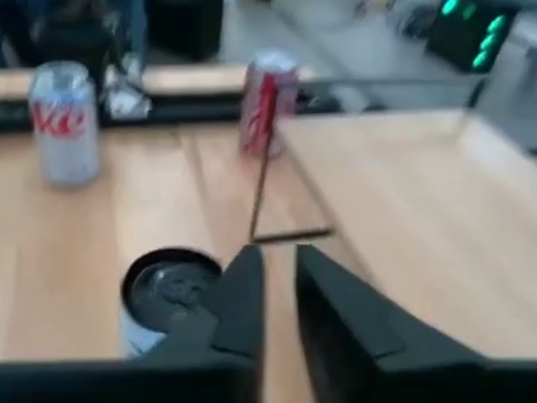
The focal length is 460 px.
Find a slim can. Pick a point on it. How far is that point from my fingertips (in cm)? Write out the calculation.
Where the fingertips would meet: at (274, 272), depth ≈ 10.9 cm
Slim can: at (267, 102), depth ≈ 54.4 cm
Ahead = object depth - fingertip depth = 54.4 - 10.9 = 43.5 cm
Right of the fingertips ≈ 3.3 cm
Down from the fingertips ≈ -12.9 cm
Straight-line distance = √(ahead² + right² + down²) = √(43.5² + 3.3² + (-12.9)²) = 45.5 cm
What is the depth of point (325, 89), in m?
0.73
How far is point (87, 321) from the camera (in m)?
0.38
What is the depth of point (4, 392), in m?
0.04
